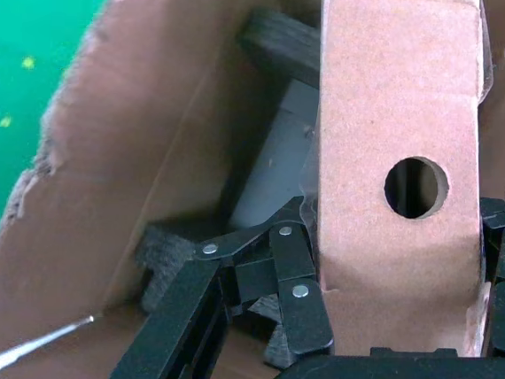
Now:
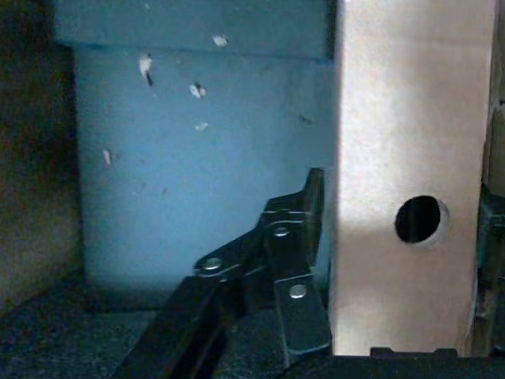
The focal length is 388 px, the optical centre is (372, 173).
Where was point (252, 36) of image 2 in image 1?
hidden
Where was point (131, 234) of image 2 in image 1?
[262, 203]
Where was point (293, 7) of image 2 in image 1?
hidden
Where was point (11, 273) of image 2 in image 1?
[204, 199]
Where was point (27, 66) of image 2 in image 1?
[258, 110]
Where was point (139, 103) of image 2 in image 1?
[296, 143]
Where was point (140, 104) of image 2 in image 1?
[296, 144]
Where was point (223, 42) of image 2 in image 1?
hidden
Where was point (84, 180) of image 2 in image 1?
[254, 168]
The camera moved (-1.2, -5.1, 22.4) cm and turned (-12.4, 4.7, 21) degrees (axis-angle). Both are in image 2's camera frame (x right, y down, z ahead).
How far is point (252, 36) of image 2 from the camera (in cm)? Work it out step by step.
In image 1: hidden, so can't triangulate
Depth ≈ 23.0 cm
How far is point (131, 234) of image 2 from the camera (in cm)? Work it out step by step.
In image 1: (262, 203)
Lens distortion: small
Corrected for the turn = (262, 203) rotated by (12.4, -4.7, -21) degrees = (231, 165)
Disparity in x = 231 - 131 = 100 px
Pixels from centre = 231 - 372 = -141 px
Depth = (focal length × move right - pixels from centre × move ahead) / disparity = (388 × (-1.2) - (-141) × 22.4) / 100 = (-465.6 - (-3158.4)) / 100 = 2692.8 / 100 = 26.9 cm
